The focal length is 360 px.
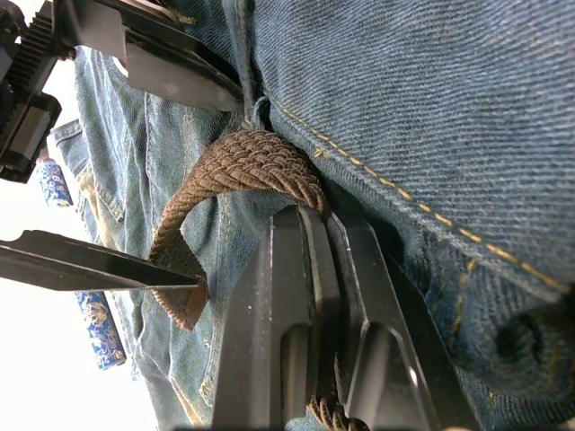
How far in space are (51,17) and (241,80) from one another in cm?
6.9

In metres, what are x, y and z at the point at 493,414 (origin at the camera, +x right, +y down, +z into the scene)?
(0.045, 0.043, 0.074)

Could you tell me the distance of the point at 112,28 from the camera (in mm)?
124

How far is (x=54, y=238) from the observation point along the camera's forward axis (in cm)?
11.3

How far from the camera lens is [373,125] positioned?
8.1 cm

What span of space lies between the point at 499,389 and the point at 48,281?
0.414ft

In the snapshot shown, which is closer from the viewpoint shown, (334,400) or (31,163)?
(334,400)

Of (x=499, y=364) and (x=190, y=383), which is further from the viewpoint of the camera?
(x=190, y=383)

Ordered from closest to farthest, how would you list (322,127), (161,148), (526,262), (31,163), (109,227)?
(526,262), (322,127), (31,163), (161,148), (109,227)

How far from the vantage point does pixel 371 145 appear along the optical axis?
0.081 m

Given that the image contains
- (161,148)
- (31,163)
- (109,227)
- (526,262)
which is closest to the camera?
(526,262)

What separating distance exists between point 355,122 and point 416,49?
21 millimetres

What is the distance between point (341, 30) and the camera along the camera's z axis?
8.3 centimetres

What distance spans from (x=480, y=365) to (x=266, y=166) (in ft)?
0.222

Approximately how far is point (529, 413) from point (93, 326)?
0.612 m

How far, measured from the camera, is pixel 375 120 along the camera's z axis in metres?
0.080

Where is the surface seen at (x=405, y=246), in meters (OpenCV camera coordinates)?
(0.028, 0.007, 0.081)

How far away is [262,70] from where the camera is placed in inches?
4.43

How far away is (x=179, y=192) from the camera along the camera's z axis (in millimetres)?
126

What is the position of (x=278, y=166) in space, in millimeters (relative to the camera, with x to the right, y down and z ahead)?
(-2, -13, 96)

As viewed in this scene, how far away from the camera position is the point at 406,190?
2.94 inches

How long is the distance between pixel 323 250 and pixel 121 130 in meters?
0.234

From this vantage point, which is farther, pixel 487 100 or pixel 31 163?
pixel 31 163
